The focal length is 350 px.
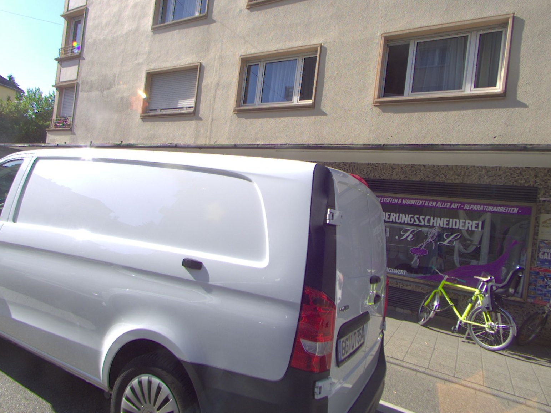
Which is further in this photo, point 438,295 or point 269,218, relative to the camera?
point 438,295

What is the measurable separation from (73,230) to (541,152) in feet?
20.6

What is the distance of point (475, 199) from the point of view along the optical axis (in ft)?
21.6

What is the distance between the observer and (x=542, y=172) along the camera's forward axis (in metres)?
6.34

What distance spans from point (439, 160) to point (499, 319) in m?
2.78

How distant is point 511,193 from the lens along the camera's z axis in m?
6.47

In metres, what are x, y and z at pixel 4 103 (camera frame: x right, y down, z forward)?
(-25.60, -9.32, 32.06)

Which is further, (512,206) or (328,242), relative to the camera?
(512,206)

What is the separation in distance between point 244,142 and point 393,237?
6.83 m

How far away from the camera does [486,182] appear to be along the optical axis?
669 cm

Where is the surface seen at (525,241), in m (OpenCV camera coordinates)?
(4.98, 0.67, 7.33)

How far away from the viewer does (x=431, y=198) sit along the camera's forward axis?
6934mm

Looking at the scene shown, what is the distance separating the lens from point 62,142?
13.2m

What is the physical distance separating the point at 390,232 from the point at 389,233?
39cm

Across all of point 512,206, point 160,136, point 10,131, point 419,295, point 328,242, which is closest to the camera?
point 328,242

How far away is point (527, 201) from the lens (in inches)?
248

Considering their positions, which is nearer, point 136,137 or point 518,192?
point 518,192

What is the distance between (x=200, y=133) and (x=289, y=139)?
2.87 meters

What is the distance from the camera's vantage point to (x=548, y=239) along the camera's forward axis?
6.21 metres

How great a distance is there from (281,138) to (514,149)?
15.6 ft

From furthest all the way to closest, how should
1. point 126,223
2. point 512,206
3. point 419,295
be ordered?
point 419,295
point 512,206
point 126,223

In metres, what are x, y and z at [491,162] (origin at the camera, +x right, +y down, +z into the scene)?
(3.75, -0.74, 6.36)

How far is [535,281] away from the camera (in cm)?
624
